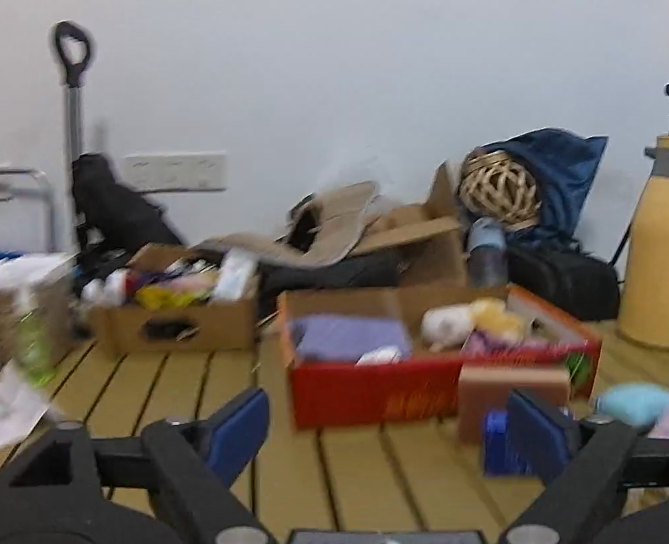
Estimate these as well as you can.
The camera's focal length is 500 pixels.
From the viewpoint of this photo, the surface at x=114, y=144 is 111.6 cm away.
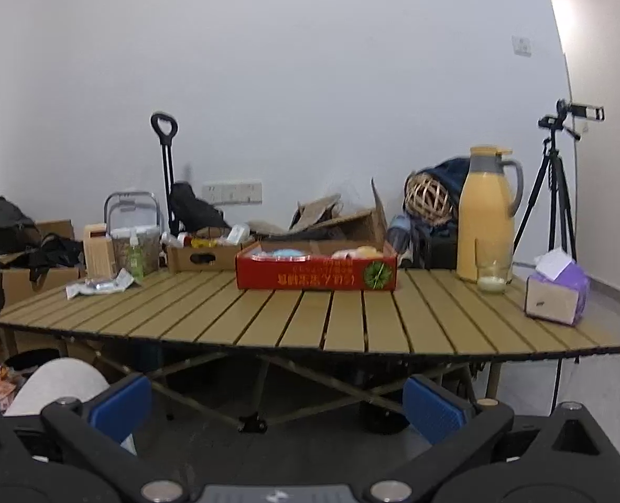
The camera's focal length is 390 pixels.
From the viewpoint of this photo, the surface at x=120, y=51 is 153.2 cm away.
